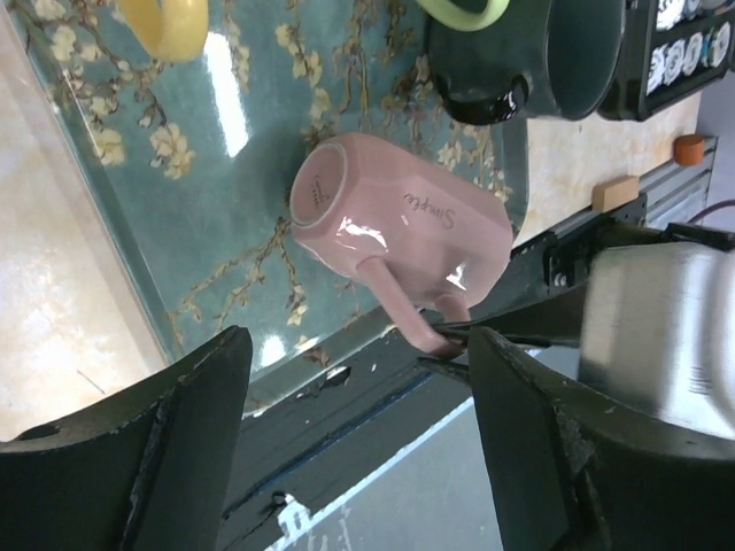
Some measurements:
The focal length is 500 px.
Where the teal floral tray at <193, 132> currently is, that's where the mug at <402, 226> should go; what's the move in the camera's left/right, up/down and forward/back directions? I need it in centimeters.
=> left by 10.3 centimeters, up by 4.6 centimeters, back by 0.2 centimeters
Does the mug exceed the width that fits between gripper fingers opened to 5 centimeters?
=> yes
